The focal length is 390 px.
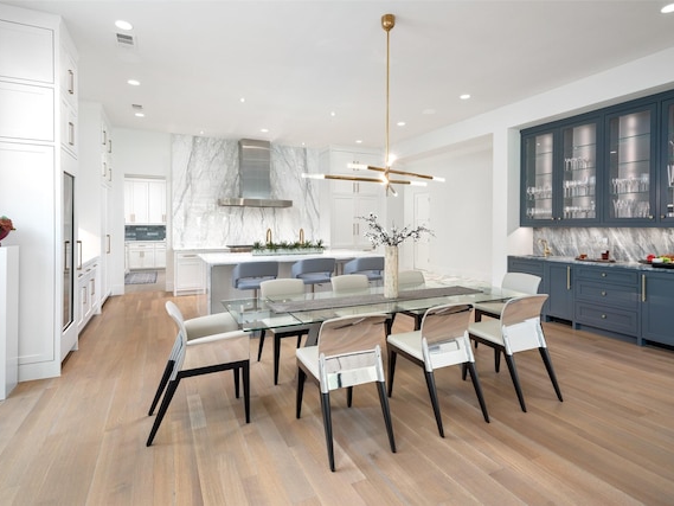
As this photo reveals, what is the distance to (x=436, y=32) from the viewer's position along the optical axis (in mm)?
3359

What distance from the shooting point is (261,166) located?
754 cm

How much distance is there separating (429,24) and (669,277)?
10.7ft

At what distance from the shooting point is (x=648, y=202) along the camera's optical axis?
4060 mm

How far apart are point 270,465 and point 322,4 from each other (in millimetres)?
3148

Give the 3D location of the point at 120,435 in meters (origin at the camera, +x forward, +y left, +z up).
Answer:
(2.32, 1.28, -1.08)

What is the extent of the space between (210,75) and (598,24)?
12.4 ft

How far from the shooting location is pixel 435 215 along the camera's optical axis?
9701 millimetres

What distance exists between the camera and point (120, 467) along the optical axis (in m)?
2.01

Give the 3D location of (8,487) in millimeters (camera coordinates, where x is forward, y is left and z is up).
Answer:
(1856, 1547, -1106)

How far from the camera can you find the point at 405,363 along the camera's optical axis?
3566 millimetres

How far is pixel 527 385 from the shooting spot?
3015 millimetres

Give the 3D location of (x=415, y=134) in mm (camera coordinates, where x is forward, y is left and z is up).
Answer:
(7106, -1432, 2171)

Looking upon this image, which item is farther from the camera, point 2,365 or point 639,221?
point 639,221

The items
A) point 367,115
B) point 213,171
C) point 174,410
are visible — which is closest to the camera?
point 174,410

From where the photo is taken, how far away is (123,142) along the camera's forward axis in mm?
6853

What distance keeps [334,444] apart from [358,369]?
46cm

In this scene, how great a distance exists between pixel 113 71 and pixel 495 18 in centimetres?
394

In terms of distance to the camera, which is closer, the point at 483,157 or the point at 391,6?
the point at 391,6

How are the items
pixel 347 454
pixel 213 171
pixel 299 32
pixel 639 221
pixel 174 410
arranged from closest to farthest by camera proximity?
pixel 347 454
pixel 174 410
pixel 299 32
pixel 639 221
pixel 213 171

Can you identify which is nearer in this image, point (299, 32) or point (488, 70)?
point (299, 32)

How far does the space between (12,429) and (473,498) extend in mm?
2665

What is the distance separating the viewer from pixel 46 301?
3.19 m
